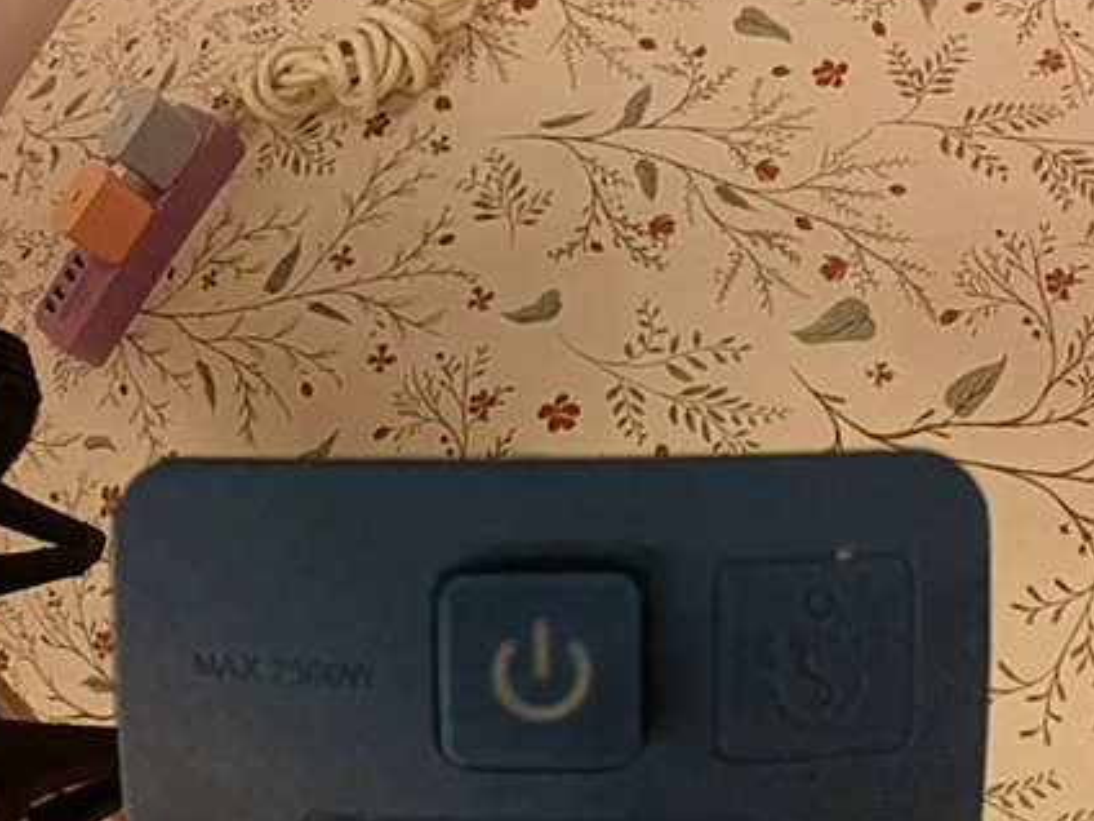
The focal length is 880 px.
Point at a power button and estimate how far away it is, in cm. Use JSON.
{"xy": [537, 646], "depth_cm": 5.0}
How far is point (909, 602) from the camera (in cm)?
5.1
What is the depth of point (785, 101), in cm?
38.3
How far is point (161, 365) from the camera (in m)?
0.45
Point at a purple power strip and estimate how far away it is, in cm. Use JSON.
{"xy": [91, 303], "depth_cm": 44.8}
